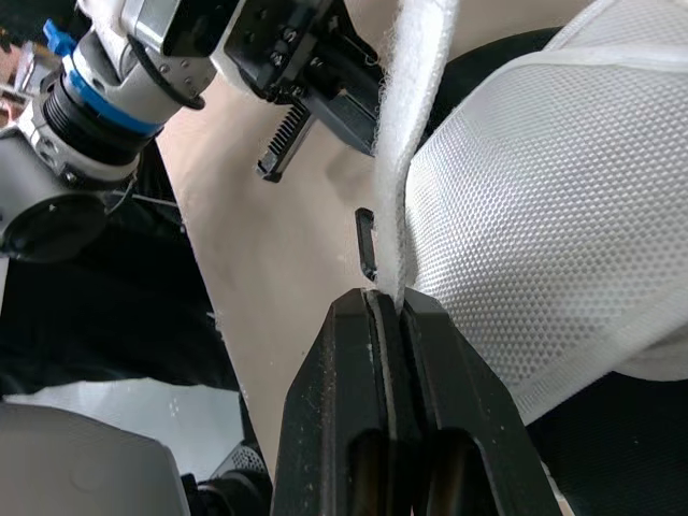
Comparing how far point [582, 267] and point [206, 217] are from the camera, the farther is point [206, 217].
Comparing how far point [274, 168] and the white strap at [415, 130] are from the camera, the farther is point [274, 168].
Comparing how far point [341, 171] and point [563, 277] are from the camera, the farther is point [341, 171].
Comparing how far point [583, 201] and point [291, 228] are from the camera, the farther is point [291, 228].
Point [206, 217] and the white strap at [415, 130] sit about 0.267 metres from each other.
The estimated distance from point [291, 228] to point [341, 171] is 0.045 metres.
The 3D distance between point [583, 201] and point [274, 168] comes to 0.141 metres.
